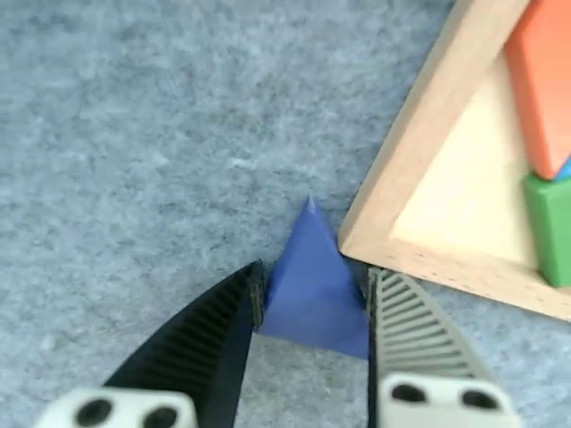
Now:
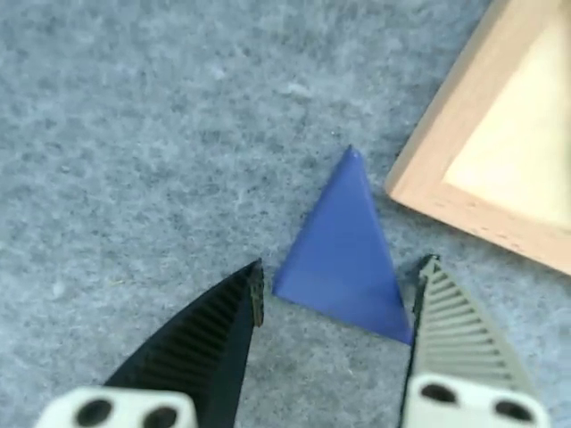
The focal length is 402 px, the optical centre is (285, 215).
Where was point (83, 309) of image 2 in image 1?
[75, 354]
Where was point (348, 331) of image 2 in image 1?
[322, 356]
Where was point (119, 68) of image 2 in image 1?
[70, 155]
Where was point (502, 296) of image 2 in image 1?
[463, 321]
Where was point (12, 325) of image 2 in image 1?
[13, 370]
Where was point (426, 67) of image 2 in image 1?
[364, 132]
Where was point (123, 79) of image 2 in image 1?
[74, 165]
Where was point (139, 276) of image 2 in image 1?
[121, 325]
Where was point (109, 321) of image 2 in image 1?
[100, 362]
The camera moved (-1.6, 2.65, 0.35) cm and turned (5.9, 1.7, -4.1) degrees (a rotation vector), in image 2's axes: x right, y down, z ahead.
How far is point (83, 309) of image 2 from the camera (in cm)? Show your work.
Match in image 1: (75, 354)
Lens distortion: small
Without the rotation = (75, 354) rotated by (-5.9, -1.7, 4.1) degrees = (39, 388)
Shift in y = 388 − 309 = 79 px
Pixels from centre = 388 − 215 = 173 px
Depth = (focal length × move down − pixels from centre × move ahead) / shift = (402 × 2.65 − 173 × 0.35) / 79 = (1065.3 − 60.55) / 79 = 1004.75 / 79 = 12.7 cm
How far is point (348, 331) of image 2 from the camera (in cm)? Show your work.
Match in image 1: (322, 356)
Lens distortion: small
Without the rotation = (322, 356) rotated by (-5.9, -1.7, 4.1) degrees = (299, 406)
Shift in y = 406 − 331 = 75 px
Pixels from centre = 406 − 215 = 191 px
Depth = (focal length × move down − pixels from centre × move ahead) / shift = (402 × 2.65 − 191 × 0.35) / 75 = (1065.3 − 66.85) / 75 = 998.45 / 75 = 13.3 cm
